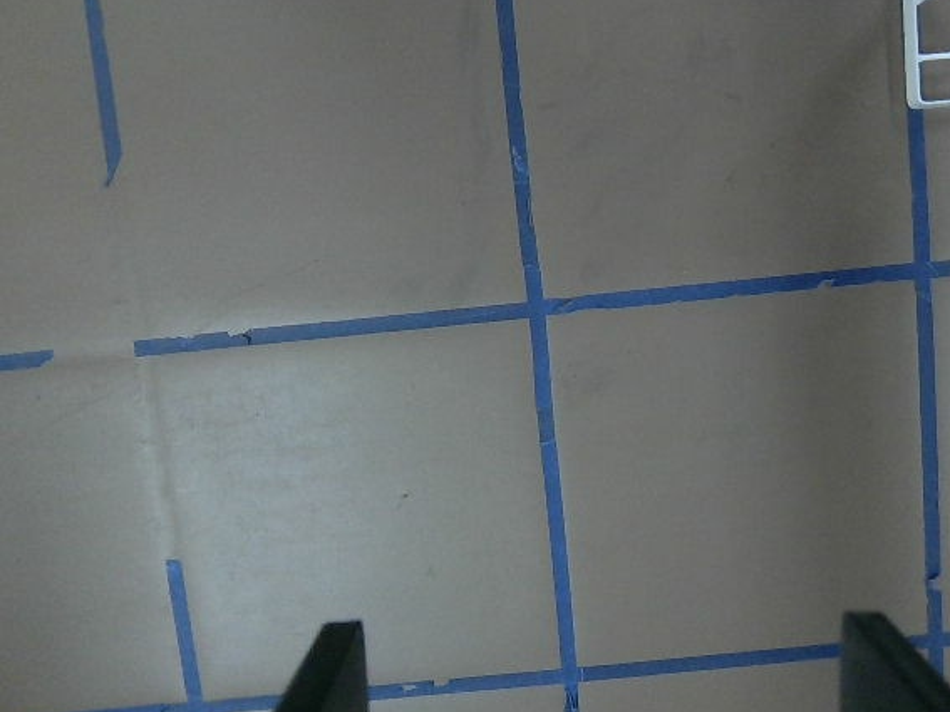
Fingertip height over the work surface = 12.8 inches
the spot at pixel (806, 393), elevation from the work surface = 0.0 inches
